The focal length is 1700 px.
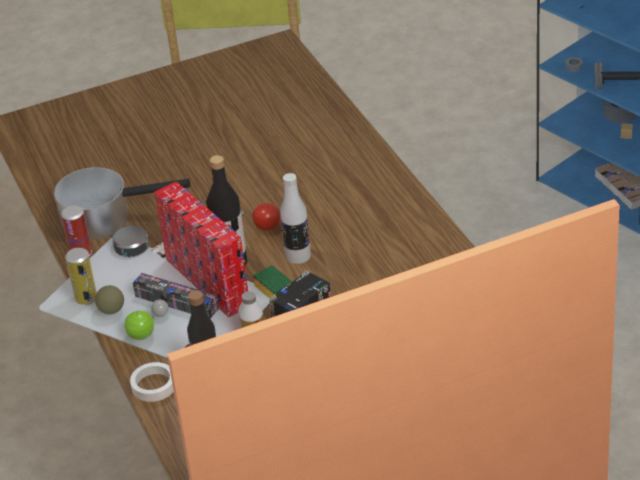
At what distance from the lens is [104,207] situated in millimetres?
4077

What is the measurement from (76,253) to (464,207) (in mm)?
1867

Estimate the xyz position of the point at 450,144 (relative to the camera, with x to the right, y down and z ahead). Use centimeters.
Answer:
(43.7, -31.9, 570.3)

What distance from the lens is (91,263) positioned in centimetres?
405.2

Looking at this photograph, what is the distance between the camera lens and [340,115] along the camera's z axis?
14.626ft

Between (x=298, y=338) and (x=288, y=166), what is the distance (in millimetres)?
1259

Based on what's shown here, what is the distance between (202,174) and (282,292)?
61.2cm

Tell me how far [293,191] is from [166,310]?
39.5 centimetres

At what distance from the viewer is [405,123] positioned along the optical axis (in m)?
5.818

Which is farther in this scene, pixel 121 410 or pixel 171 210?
pixel 121 410

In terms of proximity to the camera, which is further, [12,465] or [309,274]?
[12,465]

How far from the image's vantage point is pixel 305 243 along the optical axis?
13.028ft

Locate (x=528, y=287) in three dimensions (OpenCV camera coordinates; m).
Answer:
(0.400, 0.091, 3.270)

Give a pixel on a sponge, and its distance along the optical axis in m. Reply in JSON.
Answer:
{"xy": [270, 281], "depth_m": 3.896}

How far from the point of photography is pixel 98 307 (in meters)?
3.874

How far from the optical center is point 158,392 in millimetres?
3659

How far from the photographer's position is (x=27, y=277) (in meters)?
5.325

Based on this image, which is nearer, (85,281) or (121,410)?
(85,281)
